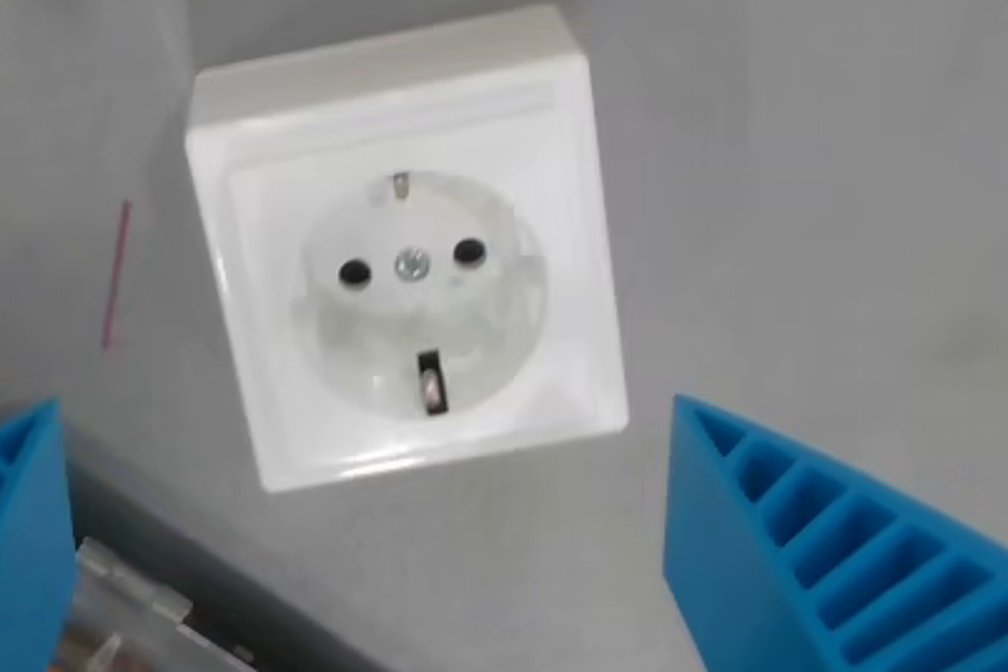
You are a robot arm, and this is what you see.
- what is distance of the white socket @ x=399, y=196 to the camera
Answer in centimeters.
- roughly 23.4cm
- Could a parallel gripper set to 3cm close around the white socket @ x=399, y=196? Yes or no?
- no
